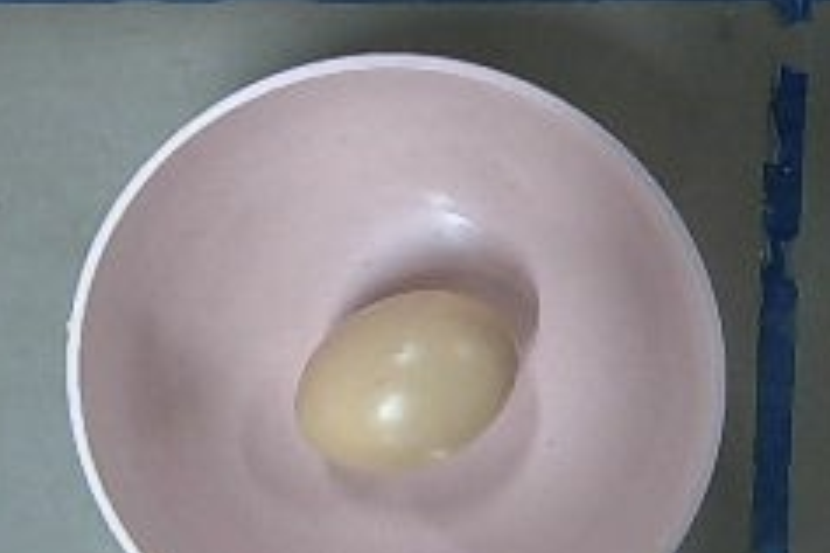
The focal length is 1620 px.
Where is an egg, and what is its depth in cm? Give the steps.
Pixel: (407, 379)
Edges: (297, 420), (511, 342)
Span in pixels = √((511 − 297)² + (420 − 342)²) = 228 px
Real span ≈ 5.7 cm
Distance from the camera = focal length × real span / span in pixels = 1620 × 5.7 / 228 = 40.5 cm
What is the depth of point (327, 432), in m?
0.406
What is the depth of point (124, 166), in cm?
42.7
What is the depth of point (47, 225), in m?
0.431
